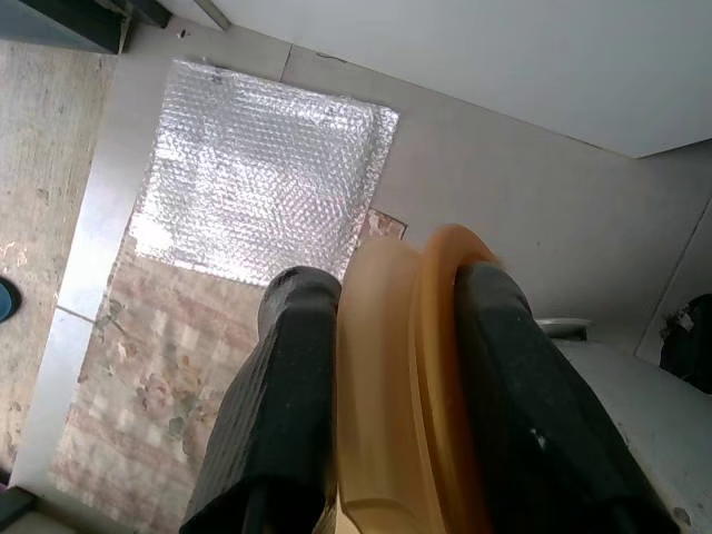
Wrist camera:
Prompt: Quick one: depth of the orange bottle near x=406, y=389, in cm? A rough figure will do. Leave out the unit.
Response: 7

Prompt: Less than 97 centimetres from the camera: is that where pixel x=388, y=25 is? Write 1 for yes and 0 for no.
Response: 1

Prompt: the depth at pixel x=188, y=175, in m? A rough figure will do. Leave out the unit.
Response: 0.65

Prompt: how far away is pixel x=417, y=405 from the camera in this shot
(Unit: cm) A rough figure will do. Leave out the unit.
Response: 7

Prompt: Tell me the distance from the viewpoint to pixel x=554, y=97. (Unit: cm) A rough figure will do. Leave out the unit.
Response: 48

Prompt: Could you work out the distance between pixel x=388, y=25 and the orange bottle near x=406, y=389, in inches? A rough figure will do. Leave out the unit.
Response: 18

